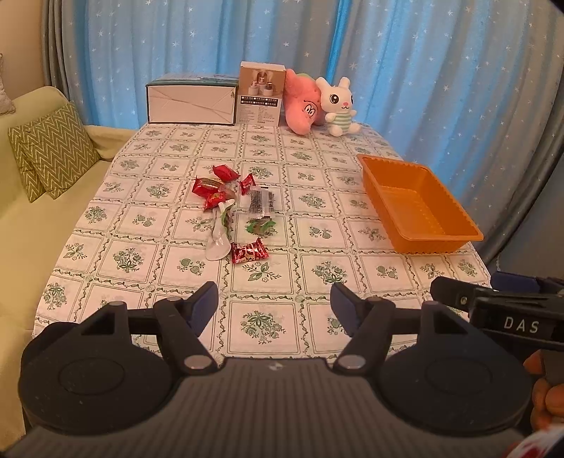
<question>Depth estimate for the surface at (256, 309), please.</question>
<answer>32.9cm</answer>
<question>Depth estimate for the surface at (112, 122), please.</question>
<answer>117.9cm</answer>
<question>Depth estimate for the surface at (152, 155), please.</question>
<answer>57.0cm</answer>
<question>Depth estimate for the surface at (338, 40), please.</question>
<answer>77.2cm</answer>
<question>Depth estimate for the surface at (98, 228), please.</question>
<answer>38.2cm</answer>
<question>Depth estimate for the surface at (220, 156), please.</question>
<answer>60.1cm</answer>
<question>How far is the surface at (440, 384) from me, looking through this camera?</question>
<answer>4.5cm</answer>
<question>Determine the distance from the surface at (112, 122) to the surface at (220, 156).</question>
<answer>104.2cm</answer>
